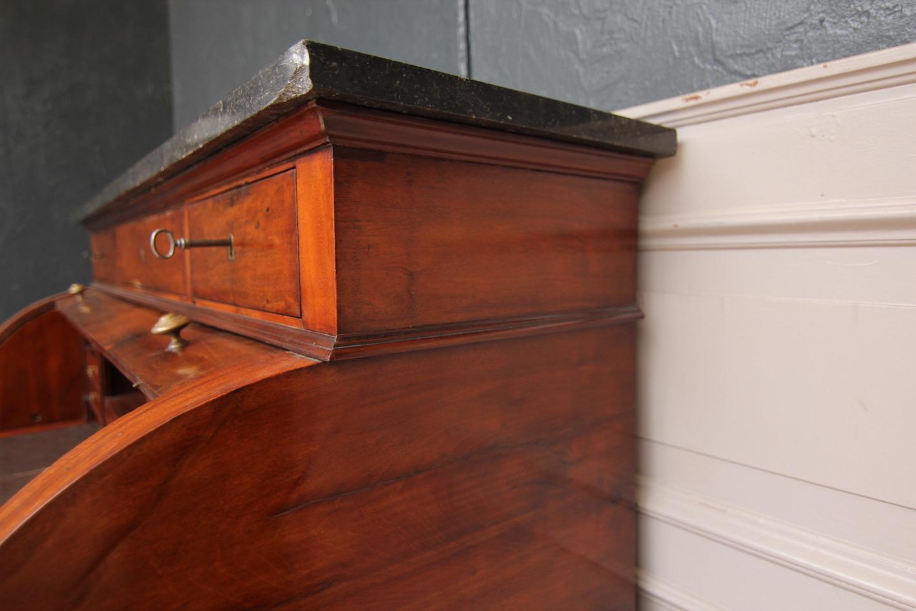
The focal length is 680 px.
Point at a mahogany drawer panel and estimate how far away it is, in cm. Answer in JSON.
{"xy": [252, 246], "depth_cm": 54.8}
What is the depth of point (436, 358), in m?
0.503
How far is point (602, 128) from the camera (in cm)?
57.4
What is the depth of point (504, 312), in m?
0.542
